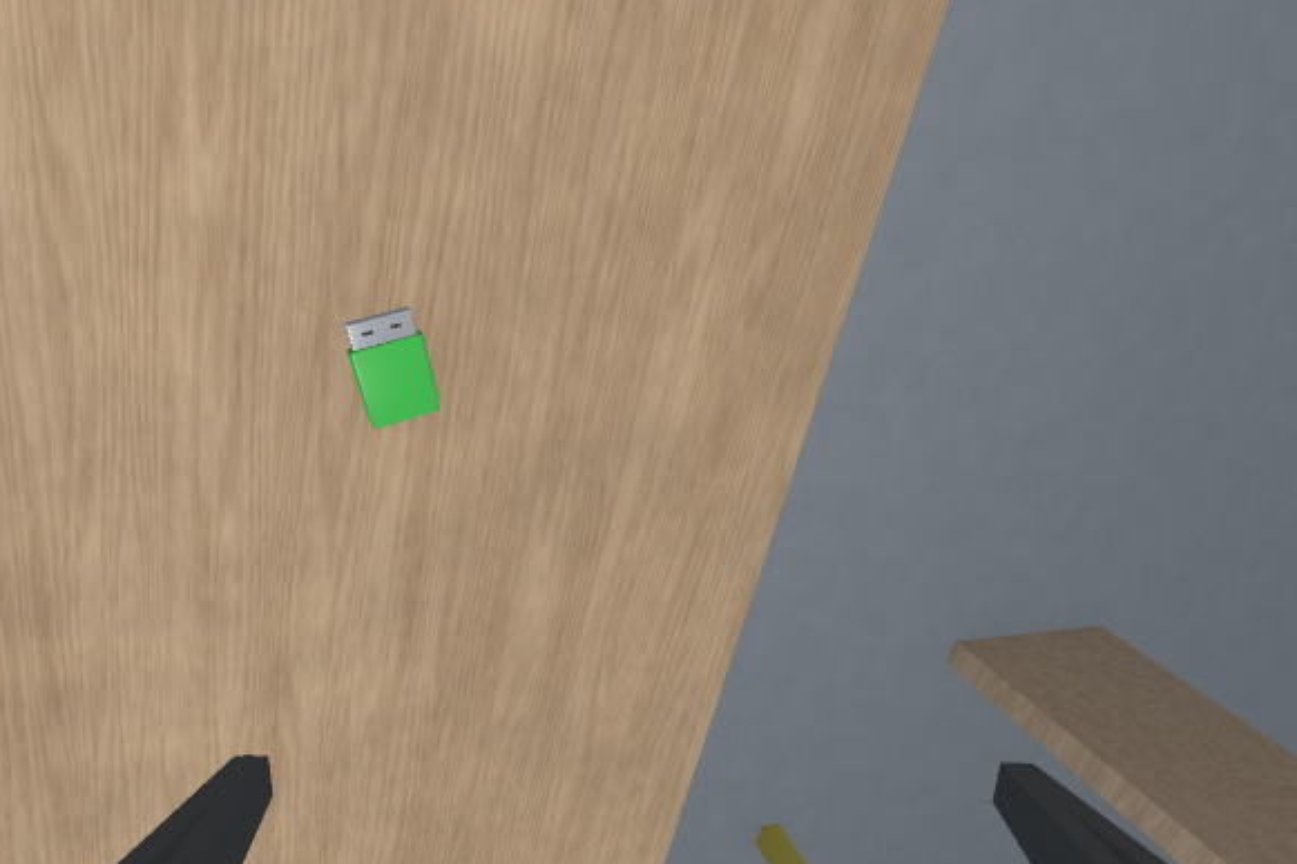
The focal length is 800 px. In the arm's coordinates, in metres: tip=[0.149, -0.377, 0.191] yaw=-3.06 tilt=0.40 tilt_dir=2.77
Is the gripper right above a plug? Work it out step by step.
Plug: pixel (391, 367)
Spot straight below the gripper: (352, 270)
Error right in the picture ≈ 0.011 m
Error up in the picture ≈ -0.040 m
Picture right, in the arm's axes = (cos(yaw), sin(yaw)) = (cos(-3.06), sin(-3.06)) = (-0.997, -0.082)
Picture up, in the arm's axes = (-sin(yaw), cos(yaw)) = (0.082, -0.997)
Move = error right × picture right + error up × picture up = 0.011 × (-0.997, -0.082) + (-0.040) × (0.082, -0.997) = (-0.014, 0.039) m
Target = tip + move = (0.149, -0.377) + (-0.014, 0.039) = (0.135, -0.338) m
Distance to move = √((-0.014)² + 0.039²) = 0.041 m
Lined up (within 0.02 m)? 0.041 ≥ 0.02, so no
